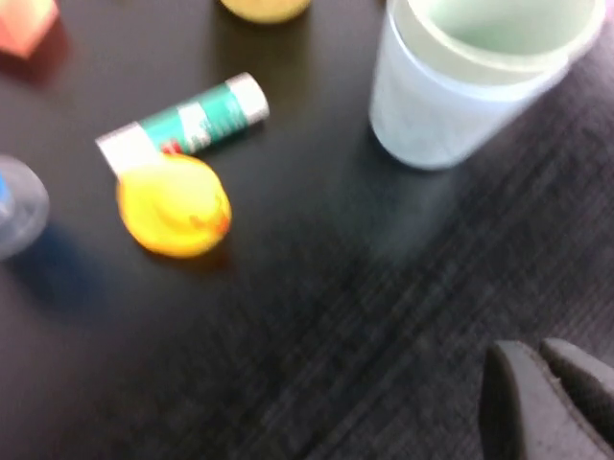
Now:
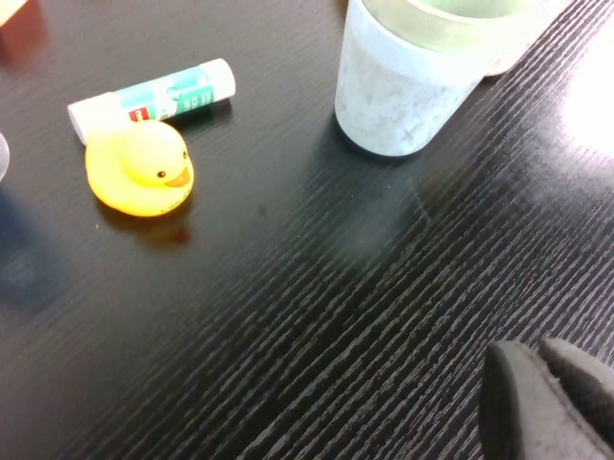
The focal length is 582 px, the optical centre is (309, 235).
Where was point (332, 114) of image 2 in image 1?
[367, 122]
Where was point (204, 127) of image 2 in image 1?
[238, 148]
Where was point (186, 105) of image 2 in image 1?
[219, 133]
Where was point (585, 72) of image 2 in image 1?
out of view
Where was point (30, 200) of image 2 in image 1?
[72, 243]
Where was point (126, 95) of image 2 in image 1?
[156, 127]
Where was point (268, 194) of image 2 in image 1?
[304, 219]
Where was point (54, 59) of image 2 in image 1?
[81, 82]
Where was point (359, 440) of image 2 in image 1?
out of view
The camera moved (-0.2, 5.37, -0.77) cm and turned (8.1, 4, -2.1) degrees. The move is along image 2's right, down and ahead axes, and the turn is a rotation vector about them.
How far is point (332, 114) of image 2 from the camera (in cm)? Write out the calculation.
In image 1: (367, 122)
Lens distortion: small
Without the rotation = (367, 122) rotated by (-8.1, -4, 2.1) degrees = (328, 207)
Parallax in y = 207 - 114 = 93 px
Pixels from centre = 207 - 235 = -28 px
Depth = (focal length * move down - pixels from centre * move ahead) / parallax = (582 * 5.37 - (-28) * (-0.77)) / 93 = (3125.34 - 21.56) / 93 = 3103.78 / 93 = 33.4 cm
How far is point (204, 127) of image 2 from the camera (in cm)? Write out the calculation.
In image 1: (238, 148)
Lens distortion: small
Without the rotation = (238, 148) rotated by (-8.1, -4, 2.1) degrees = (199, 227)
Parallax in y = 227 - 127 = 100 px
Pixels from centre = 227 - 235 = -8 px
Depth = (focal length * move down - pixels from centre * move ahead) / parallax = (582 * 5.37 - (-8) * (-0.77)) / 100 = (3125.34 - 6.16) / 100 = 3119.18 / 100 = 31.2 cm
